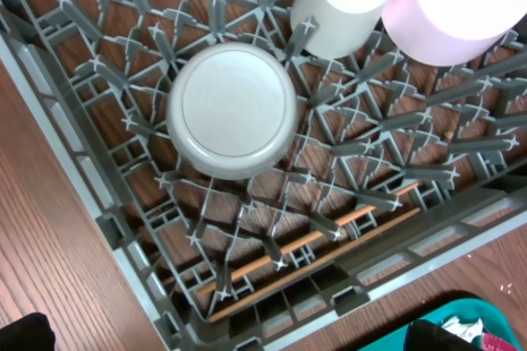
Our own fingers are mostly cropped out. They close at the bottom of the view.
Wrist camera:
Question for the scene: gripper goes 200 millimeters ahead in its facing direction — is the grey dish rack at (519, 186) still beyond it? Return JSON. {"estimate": true}
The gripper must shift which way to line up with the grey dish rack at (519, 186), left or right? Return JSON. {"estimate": "right"}
